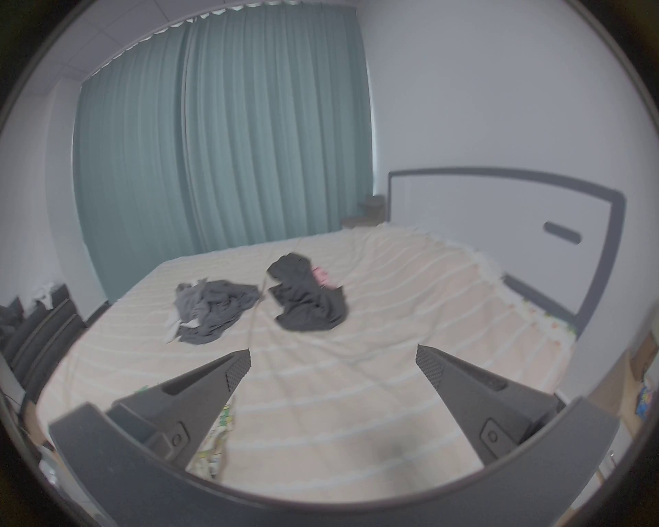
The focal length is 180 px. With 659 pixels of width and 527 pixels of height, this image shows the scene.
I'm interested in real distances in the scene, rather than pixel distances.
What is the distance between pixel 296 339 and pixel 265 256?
28.34 inches

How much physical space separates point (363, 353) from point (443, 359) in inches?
14.12

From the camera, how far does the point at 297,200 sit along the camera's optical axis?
1.537m

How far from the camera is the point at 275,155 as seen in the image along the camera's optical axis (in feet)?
4.378

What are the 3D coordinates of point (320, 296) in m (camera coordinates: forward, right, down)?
(0.507, -0.024, 0.093)

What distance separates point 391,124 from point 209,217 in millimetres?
1733

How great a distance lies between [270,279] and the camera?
0.761 meters

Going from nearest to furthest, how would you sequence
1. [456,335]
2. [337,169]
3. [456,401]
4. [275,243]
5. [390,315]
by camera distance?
[456,401] → [456,335] → [390,315] → [275,243] → [337,169]

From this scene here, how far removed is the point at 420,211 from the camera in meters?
1.075

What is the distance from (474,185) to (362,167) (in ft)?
3.862

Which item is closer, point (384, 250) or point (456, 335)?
point (456, 335)

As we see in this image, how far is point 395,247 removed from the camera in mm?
790

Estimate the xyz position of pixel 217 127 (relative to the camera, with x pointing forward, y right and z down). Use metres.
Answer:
(1.106, -0.934, -1.144)

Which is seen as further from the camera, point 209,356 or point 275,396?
point 209,356

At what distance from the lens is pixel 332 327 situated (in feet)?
1.568

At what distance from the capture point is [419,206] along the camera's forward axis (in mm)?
1076

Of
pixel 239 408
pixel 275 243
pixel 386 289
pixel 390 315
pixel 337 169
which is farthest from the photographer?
pixel 337 169

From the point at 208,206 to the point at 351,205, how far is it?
4.482ft

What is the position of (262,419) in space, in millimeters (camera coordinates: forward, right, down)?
(255, -125, 292)

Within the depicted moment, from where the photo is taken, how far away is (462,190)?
2.379 feet

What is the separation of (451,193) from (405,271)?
564 mm

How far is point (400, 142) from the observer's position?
111.7 centimetres
